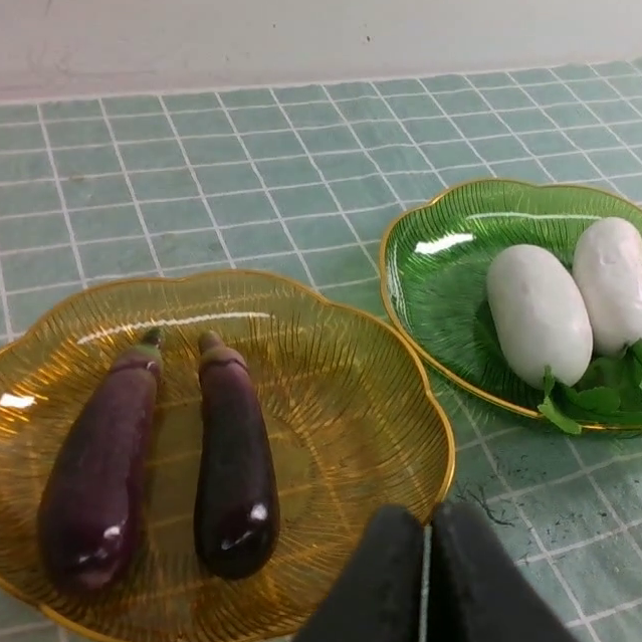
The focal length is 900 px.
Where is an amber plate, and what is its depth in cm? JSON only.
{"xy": [360, 432], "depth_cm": 52.3}
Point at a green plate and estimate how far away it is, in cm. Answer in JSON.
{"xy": [444, 239], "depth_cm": 63.0}
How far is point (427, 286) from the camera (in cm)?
61.2
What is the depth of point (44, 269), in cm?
59.0
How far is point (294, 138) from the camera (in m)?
0.75
